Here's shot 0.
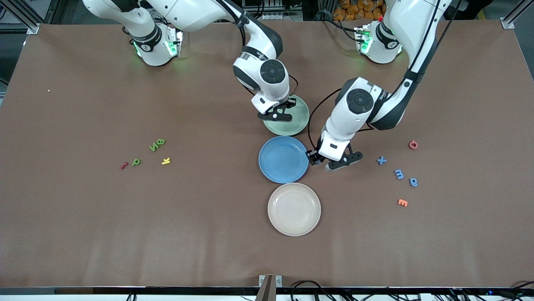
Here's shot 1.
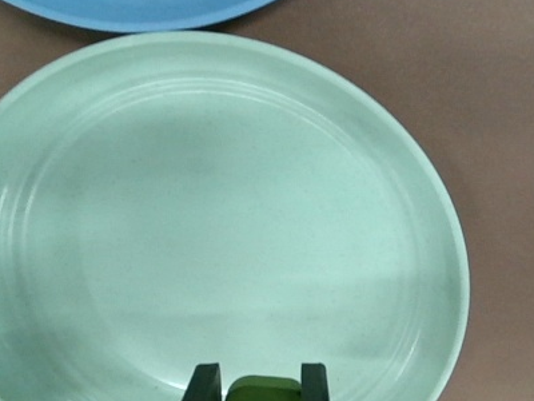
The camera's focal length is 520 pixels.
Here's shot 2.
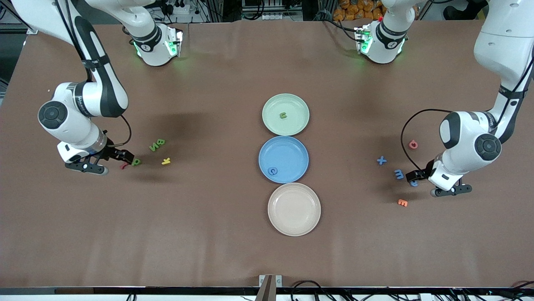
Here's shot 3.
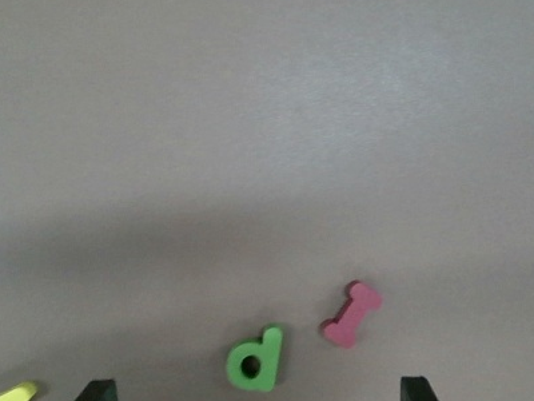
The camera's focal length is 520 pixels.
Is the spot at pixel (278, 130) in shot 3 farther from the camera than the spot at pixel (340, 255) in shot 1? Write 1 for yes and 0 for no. 1
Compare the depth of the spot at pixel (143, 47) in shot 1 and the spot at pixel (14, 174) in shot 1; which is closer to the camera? spot at pixel (143, 47) in shot 1
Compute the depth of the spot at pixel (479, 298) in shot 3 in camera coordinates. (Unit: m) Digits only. 0.255
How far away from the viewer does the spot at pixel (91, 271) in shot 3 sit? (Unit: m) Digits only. 0.253
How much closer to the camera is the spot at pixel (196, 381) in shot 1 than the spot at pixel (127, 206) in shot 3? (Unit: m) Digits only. 0.105
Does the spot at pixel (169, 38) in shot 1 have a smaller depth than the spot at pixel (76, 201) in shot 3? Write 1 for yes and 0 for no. 1
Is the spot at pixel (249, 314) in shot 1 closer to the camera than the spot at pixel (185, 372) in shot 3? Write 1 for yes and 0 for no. 1
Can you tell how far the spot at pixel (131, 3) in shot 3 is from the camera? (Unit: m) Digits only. 0.241
